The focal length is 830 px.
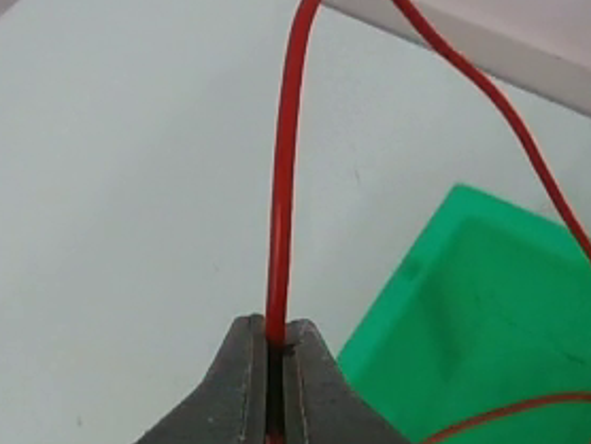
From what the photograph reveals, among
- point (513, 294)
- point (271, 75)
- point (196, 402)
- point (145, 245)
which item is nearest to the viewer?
point (196, 402)

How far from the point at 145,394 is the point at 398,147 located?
0.161m

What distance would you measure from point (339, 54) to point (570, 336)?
0.676ft

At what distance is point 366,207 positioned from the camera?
1.241 ft

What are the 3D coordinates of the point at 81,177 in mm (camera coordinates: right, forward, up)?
(-113, 437, 23)

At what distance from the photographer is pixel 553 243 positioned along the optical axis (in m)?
0.254

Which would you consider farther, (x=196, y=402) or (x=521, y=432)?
(x=521, y=432)

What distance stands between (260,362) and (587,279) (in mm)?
162

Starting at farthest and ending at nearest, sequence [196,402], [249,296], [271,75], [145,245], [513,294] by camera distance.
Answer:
[271,75]
[145,245]
[249,296]
[513,294]
[196,402]

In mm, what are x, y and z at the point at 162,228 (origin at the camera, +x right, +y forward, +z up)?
(-64, 403, -3)

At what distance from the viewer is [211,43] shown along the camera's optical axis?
46.7cm

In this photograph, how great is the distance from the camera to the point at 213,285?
14.87 inches

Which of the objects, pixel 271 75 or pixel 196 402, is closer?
pixel 196 402

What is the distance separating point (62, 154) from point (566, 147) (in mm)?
259

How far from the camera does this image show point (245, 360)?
11.9 cm

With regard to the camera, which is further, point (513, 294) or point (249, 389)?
point (513, 294)

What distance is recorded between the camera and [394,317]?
0.839 feet

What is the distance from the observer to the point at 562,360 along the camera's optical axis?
1.006ft

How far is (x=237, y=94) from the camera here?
439 millimetres

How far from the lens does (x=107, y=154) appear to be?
1.446 ft

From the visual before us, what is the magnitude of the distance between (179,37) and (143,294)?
0.166 meters

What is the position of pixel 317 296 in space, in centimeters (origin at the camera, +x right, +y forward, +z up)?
(0.9, 36.0, -3.2)

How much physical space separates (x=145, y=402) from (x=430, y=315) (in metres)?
0.143
